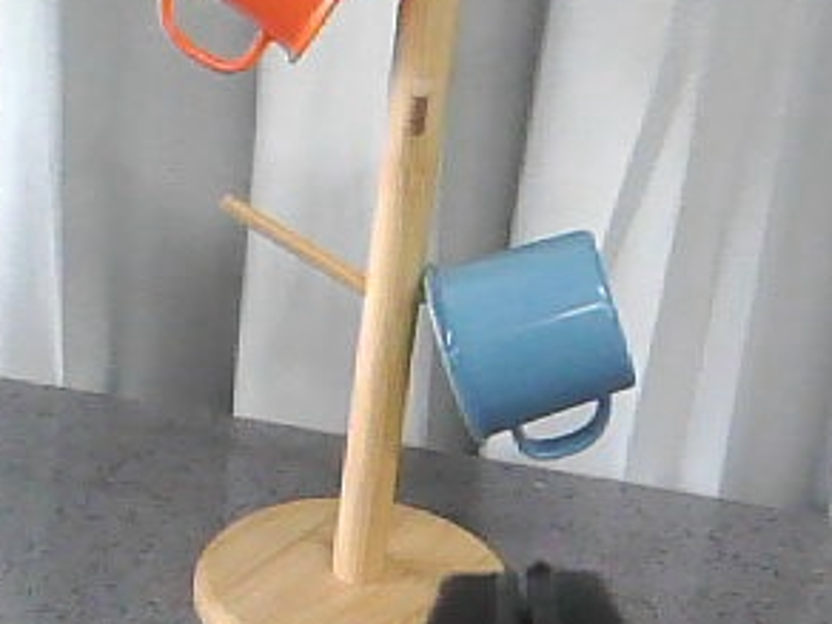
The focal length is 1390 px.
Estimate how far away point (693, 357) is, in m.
0.702
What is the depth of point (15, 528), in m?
0.595
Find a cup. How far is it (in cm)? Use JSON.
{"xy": [522, 317], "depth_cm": 51.8}
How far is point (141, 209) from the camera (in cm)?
71.6
